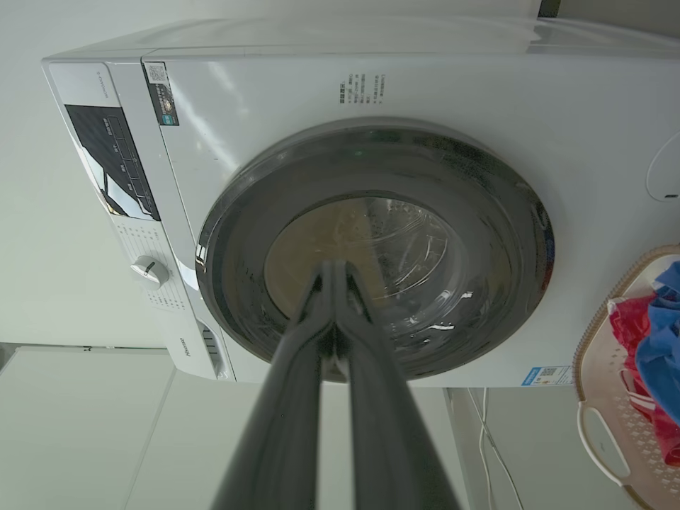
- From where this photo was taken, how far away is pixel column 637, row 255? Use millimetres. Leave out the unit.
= 506
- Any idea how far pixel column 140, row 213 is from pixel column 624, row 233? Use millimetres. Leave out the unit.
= 670
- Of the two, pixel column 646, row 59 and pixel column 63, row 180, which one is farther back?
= pixel column 63, row 180
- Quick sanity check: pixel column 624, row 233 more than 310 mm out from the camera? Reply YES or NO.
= YES.
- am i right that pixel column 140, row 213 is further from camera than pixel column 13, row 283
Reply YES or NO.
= NO.
